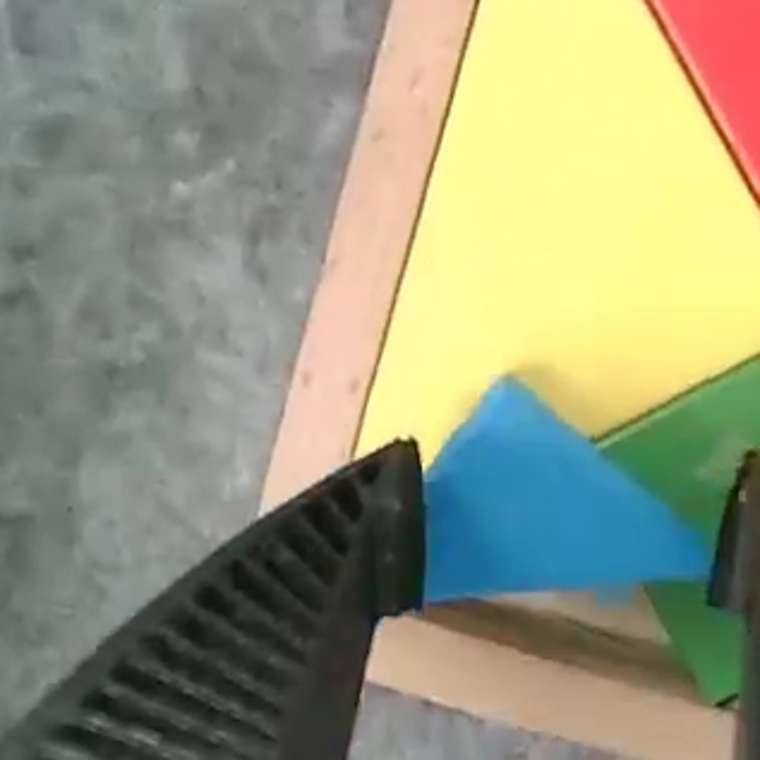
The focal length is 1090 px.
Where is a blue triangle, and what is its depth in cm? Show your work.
Pixel: (531, 504)
Opposite edges: (553, 410), (567, 591)
Span in the image = √((567 − 553)² + (591 − 410)²) = 182 px
Actual span ≈ 2.2 cm
Depth = focal length × actual span ÷ span in the image = 1090 × 2.2 ÷ 182 = 13.2 cm
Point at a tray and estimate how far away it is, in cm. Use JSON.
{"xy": [394, 169], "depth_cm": 13.5}
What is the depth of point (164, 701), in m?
0.09
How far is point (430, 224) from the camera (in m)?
0.14
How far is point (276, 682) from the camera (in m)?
0.09
